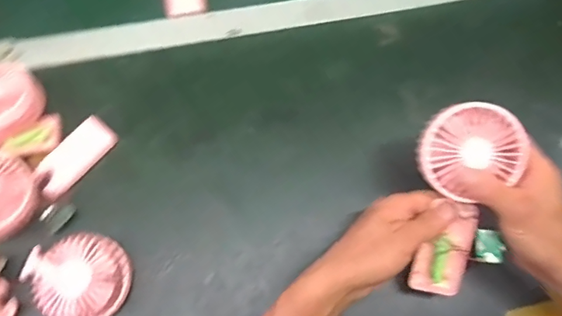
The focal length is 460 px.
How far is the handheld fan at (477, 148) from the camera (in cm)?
42.8
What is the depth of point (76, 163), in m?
0.52
